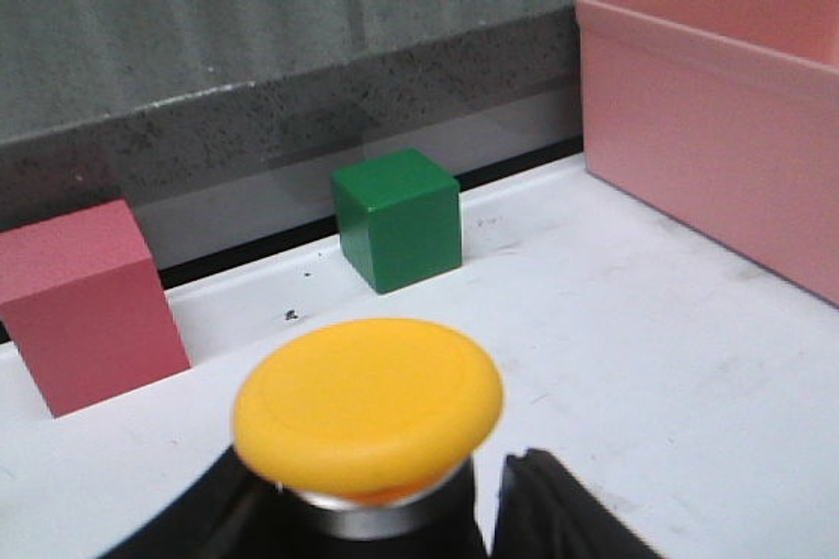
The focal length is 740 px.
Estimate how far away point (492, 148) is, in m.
0.435
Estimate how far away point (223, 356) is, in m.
0.336
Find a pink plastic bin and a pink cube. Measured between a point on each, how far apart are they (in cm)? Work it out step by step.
Pink plastic bin: pixel (734, 111), depth: about 32.6 cm
Pink cube: pixel (75, 286), depth: about 28.7 cm
Gap across the image: about 28.3 cm
Depth gap = 32.6 - 28.7 = 3.9 cm
Straight-line distance = sqrt(gap across the image^2 + depth gap^2) = sqrt(28.3^2 + 3.9^2) = 28.6 cm
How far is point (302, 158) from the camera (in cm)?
38.4
